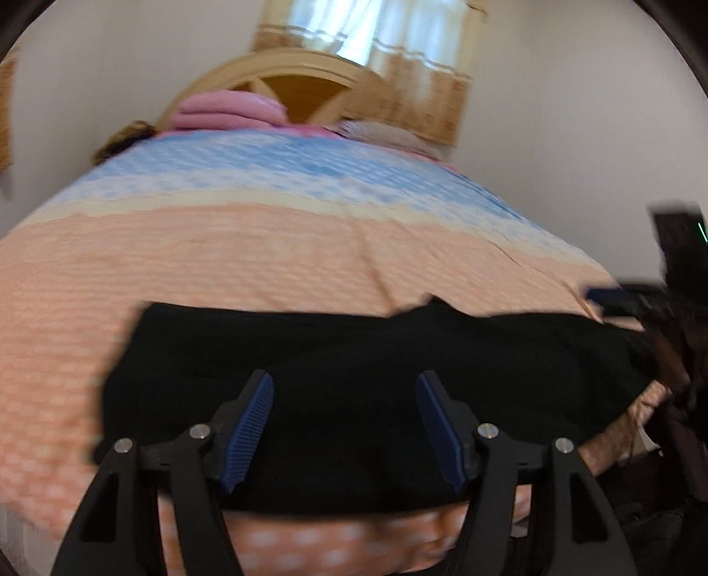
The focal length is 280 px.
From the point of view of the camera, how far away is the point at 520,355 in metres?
0.208

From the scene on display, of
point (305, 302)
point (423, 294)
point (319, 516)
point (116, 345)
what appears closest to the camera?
point (319, 516)

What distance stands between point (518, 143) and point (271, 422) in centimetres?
226.4

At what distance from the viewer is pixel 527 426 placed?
0.516 ft

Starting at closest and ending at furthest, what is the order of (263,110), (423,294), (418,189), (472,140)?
(423,294) < (418,189) < (263,110) < (472,140)

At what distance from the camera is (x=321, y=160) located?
2.411ft

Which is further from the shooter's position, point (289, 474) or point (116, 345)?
point (116, 345)

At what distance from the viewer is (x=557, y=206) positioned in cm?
133.3

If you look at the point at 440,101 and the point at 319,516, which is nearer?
the point at 319,516

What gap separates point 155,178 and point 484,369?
0.605m

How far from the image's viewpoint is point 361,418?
13.8 cm

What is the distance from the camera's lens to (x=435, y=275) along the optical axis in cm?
31.6

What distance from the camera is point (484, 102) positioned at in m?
1.646

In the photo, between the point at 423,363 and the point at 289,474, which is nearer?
the point at 289,474

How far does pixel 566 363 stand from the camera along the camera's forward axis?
214 millimetres

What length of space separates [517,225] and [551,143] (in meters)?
1.242

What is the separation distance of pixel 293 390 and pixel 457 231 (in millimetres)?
435

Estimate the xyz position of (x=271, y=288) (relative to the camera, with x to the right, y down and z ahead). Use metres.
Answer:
(-0.074, 0.000, 0.244)

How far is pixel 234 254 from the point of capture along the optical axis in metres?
0.273

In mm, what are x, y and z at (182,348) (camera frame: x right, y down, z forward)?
(-106, 36, 148)

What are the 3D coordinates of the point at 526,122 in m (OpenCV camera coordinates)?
(1.250, -1.213, 1.495)

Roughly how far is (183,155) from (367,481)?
0.804 m

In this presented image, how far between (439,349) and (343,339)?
6.9cm
